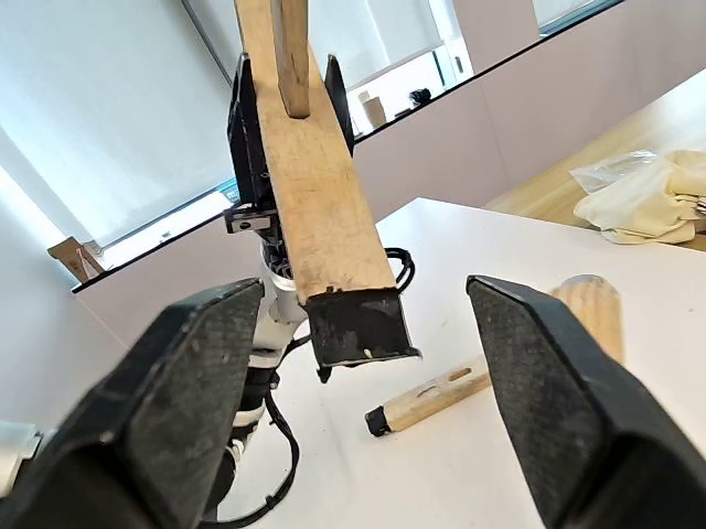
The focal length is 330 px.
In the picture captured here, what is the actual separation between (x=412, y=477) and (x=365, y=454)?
0.227ft

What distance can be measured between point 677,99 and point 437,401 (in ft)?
3.657

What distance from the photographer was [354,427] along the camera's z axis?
0.452m

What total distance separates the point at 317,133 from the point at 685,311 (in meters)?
0.459

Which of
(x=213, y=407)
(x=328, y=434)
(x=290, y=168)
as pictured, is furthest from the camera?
(x=328, y=434)

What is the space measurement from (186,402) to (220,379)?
0.011 meters

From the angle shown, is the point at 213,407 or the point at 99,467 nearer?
the point at 99,467

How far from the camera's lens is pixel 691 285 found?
39.9cm

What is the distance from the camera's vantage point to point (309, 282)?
12.5 cm

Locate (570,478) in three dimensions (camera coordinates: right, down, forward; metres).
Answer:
(0.038, 0.036, 0.060)

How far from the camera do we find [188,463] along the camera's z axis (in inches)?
2.59

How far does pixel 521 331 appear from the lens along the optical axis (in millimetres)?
71

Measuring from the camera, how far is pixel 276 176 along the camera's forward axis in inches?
5.69

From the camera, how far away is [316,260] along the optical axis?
0.129 metres

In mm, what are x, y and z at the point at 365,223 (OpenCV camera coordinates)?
(2, -22, 140)

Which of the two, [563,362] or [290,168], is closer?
[563,362]

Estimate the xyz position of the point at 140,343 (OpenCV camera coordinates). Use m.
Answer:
(-0.042, 0.013, 0.064)

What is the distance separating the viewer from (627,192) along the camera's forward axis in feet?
1.676

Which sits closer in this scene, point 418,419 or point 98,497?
point 98,497

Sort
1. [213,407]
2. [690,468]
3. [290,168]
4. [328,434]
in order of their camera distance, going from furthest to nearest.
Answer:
[328,434] → [290,168] → [213,407] → [690,468]

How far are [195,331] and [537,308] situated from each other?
0.229 feet

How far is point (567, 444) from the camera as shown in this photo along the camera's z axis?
2.36 inches

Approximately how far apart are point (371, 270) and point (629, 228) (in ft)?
1.780
